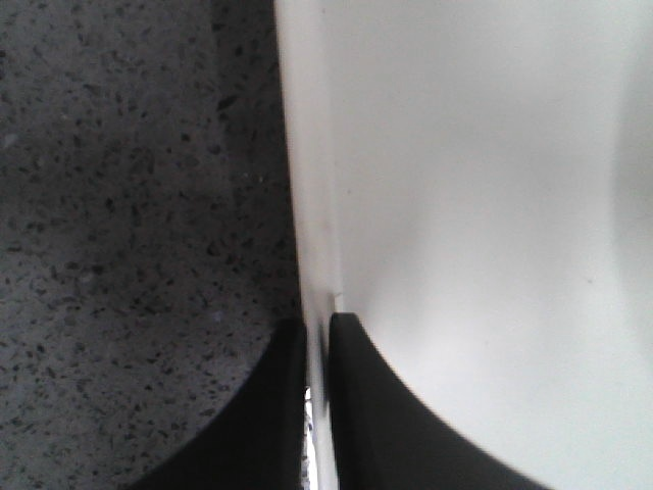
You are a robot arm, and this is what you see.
Query: depth of the point at (x=586, y=203)
Measure in centimeters.
Result: about 12.3 centimetres
Query: Estimate the camera's range to the point at (x=183, y=402). Measure in centimeters.
Result: about 13.6 centimetres
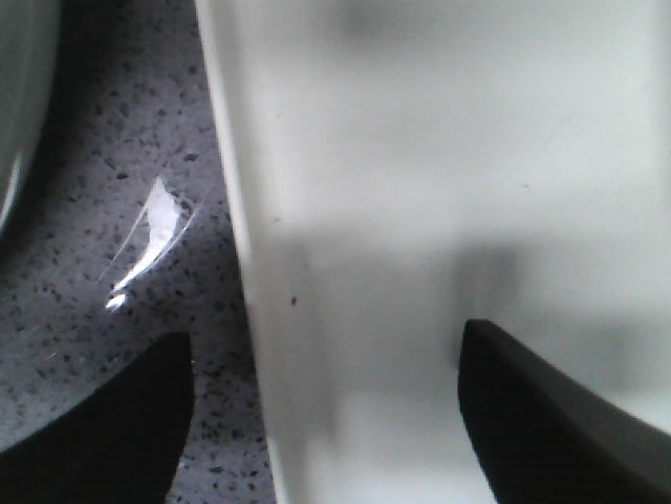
Query: depth of the point at (x=90, y=99)
Measure in centimeters.
Result: about 13.3 centimetres
Query: Estimate the camera's range to the point at (x=468, y=142). Measure in centimeters.
Result: about 12.9 centimetres
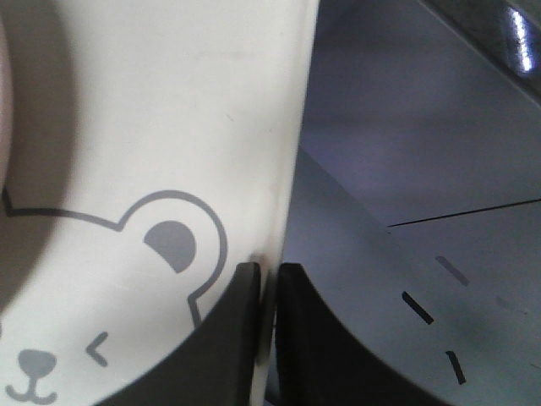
Query: depth of the point at (x=155, y=244)
Measure in centimeters.
Result: about 14.4 centimetres
Query: Estimate the camera's range to the point at (x=163, y=204). Measure in centimeters.
Result: about 14.7 centimetres
